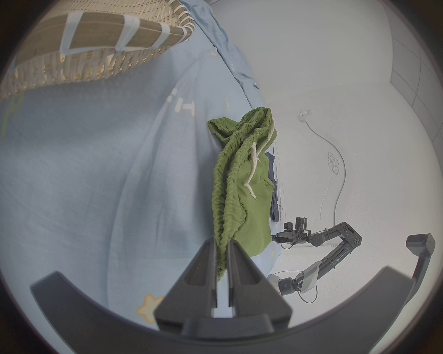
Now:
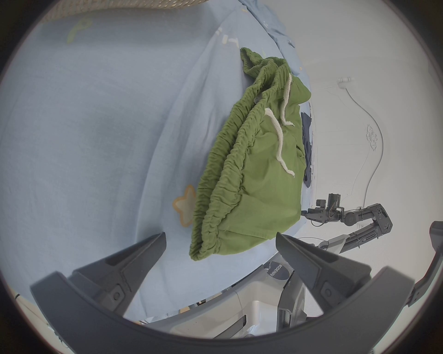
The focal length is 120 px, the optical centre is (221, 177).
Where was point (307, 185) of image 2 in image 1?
[276, 221]
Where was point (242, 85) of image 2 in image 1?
[198, 158]
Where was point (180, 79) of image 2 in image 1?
[119, 183]
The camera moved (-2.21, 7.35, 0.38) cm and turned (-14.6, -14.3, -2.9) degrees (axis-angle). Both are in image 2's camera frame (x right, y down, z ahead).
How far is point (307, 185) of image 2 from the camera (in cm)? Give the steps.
Same point in image 1: (276, 221)
Lens distortion: too large to triangulate
Estimated depth ≈ 58.6 cm
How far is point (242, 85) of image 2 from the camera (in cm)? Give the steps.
Same point in image 1: (198, 158)
Lens distortion: too large to triangulate
Estimated depth ≈ 15.9 cm
